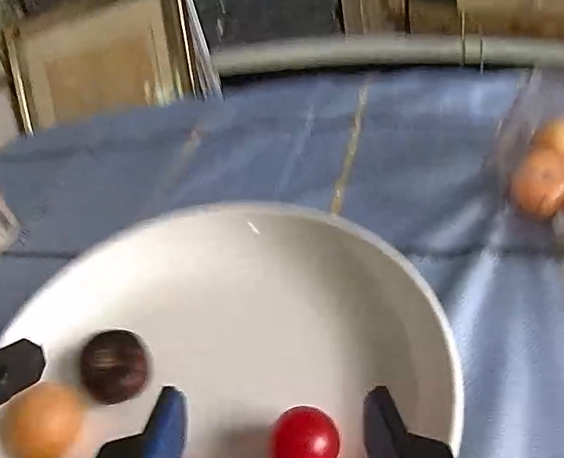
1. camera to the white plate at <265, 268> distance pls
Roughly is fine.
Around 0.28 m.
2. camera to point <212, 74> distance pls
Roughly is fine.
Around 1.32 m.
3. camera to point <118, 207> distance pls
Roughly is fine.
Around 0.40 m.
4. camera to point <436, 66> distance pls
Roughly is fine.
Around 1.12 m.
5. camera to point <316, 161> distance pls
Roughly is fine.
Around 0.38 m.
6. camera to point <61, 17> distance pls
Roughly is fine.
Around 1.22 m.
